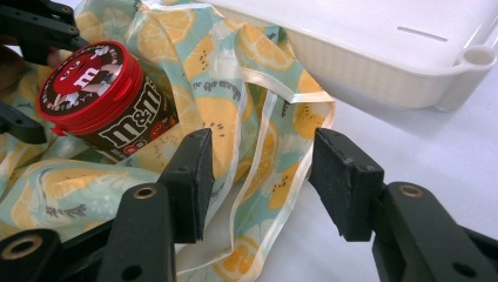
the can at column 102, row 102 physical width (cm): 5.7
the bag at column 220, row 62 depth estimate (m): 0.137
